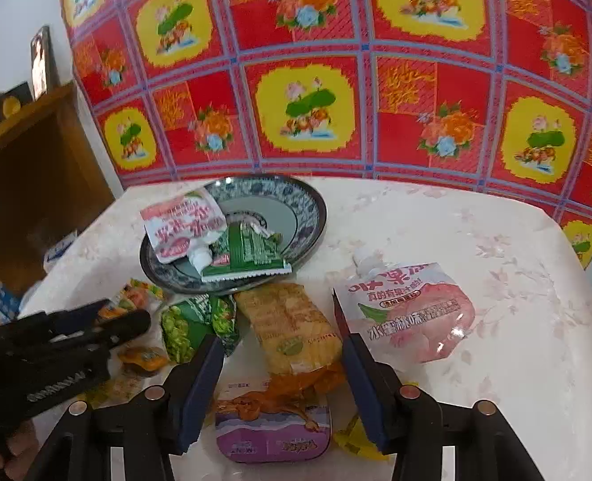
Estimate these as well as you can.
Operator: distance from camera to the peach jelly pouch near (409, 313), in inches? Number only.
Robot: 5.0
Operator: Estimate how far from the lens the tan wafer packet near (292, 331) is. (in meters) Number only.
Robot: 0.129
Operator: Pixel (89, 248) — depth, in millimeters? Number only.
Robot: 277
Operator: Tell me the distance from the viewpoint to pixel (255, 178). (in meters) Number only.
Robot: 0.305
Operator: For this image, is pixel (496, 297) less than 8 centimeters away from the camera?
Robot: no
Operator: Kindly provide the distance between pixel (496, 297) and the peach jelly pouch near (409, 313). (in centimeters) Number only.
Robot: 9.8
